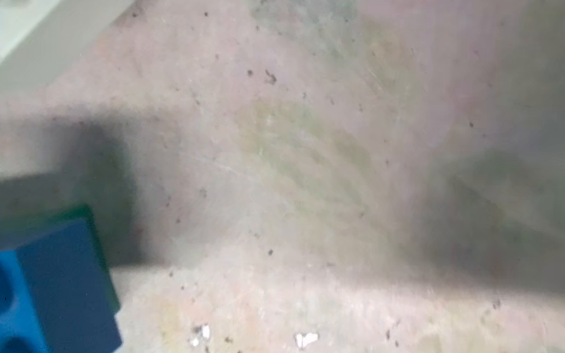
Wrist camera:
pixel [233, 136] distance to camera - 0.137 metres
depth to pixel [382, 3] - 0.115 metres
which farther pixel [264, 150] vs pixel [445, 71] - pixel [264, 150]
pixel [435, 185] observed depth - 0.121 metres
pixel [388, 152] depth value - 0.123 metres
